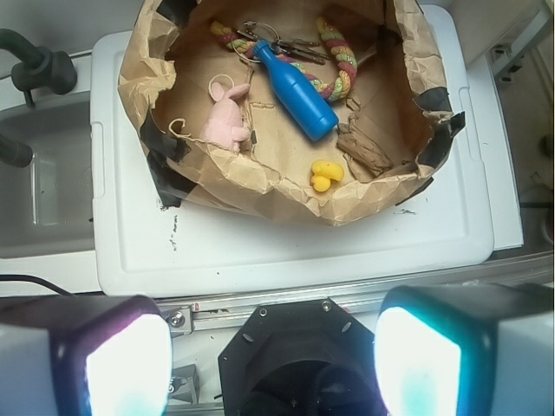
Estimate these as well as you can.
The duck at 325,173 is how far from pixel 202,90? around 16.0 cm
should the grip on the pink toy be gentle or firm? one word Gentle
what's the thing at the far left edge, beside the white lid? It looks like a grey sink or basin with a dark tap over it.
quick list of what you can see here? A brown paper bag with black tape, a blue bottle, a pink animal toy, a small yellow toy, a colourful rope, some keys and a brown wood-like piece, all on a white lid.
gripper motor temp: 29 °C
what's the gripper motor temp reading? The gripper motor is reading 29 °C.
